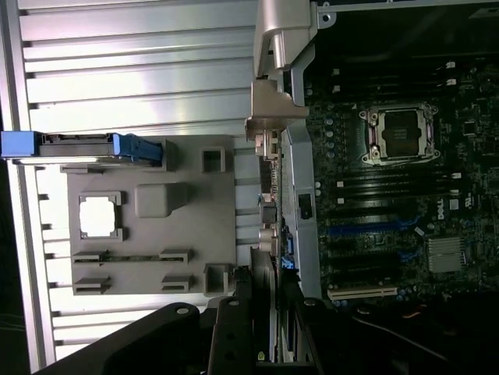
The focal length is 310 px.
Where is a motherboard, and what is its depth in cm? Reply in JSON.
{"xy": [404, 133], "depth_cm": 38.5}
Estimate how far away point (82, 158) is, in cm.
25.4
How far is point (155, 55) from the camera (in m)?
0.399
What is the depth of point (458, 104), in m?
0.388
